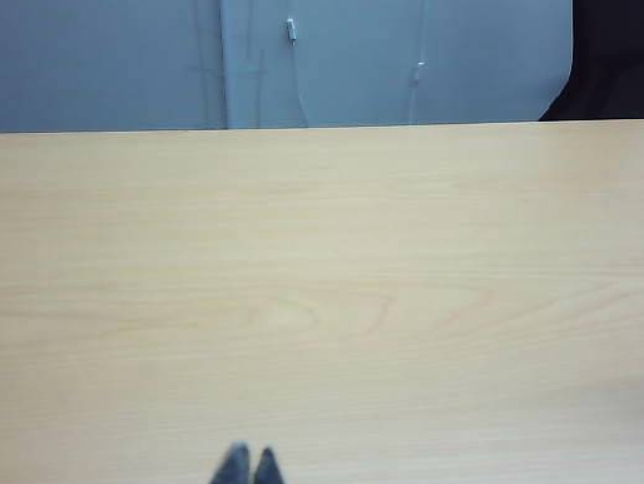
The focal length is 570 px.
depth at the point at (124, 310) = 39 centimetres
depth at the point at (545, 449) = 29 centimetres
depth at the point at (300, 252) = 46 centimetres
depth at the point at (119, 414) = 31 centimetres
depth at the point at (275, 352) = 35 centimetres
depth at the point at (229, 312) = 39 centimetres
